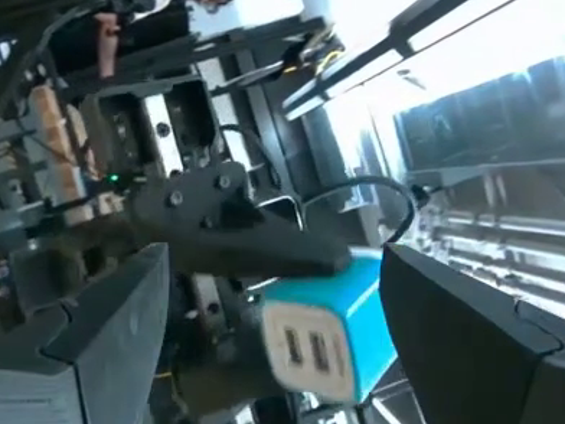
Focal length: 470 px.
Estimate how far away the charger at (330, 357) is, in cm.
12.1
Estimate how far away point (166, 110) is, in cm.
20.1
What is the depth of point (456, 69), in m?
2.465
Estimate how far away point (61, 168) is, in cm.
156.1
